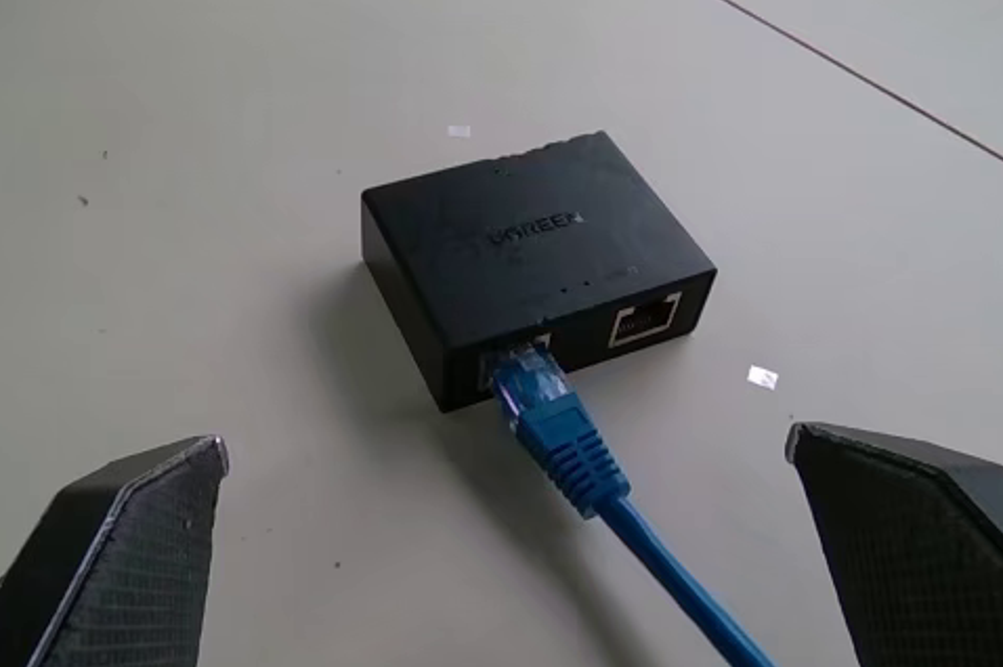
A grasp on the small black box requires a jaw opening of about 2.3 inches.
